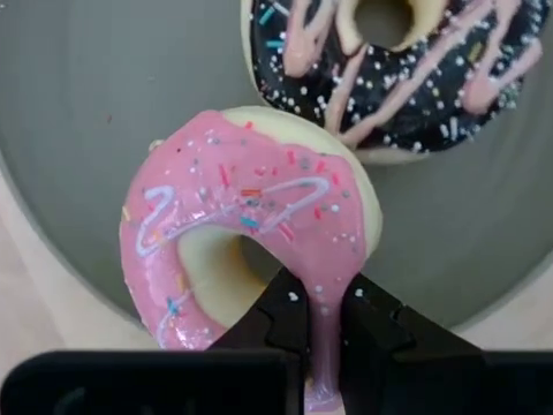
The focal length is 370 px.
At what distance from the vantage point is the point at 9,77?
5.46 inches

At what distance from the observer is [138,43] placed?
0.447ft

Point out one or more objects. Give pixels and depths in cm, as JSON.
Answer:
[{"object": "brown drizzled donut", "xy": [393, 69], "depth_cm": 10.0}, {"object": "pink-iced donut", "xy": [243, 219], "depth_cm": 9.5}, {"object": "grey plate", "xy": [59, 127], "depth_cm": 14.1}]

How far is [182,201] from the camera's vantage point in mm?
99

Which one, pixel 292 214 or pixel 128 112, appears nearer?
pixel 292 214

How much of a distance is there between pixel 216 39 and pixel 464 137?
3.49 inches

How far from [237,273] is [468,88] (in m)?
0.083

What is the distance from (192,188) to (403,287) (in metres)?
0.077

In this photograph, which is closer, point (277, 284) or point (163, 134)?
point (277, 284)

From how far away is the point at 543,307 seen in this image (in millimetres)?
139

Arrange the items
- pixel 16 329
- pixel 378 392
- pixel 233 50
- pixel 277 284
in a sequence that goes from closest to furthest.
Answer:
pixel 378 392, pixel 277 284, pixel 233 50, pixel 16 329

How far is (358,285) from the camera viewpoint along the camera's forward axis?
3.39 inches

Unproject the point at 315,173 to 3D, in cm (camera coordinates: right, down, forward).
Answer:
(0.9, -0.8, 9.0)

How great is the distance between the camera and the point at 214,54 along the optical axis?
0.134 m

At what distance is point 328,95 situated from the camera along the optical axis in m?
0.103

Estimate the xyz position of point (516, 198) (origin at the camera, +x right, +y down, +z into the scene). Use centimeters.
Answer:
(7.4, -0.3, 11.4)

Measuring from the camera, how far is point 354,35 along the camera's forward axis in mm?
101

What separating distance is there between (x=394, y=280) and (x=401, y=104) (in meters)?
0.058
